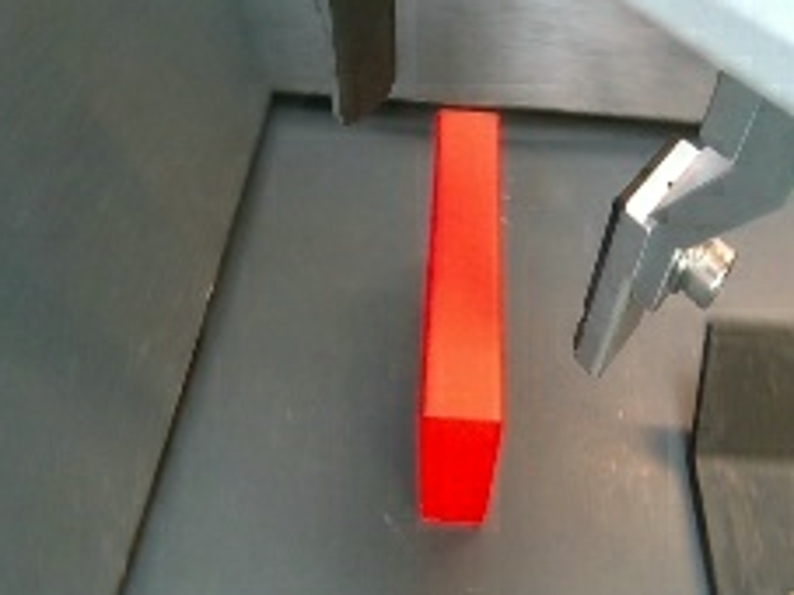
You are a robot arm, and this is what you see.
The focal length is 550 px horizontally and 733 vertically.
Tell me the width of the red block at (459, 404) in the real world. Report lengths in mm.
24mm

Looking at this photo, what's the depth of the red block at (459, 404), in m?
0.156m

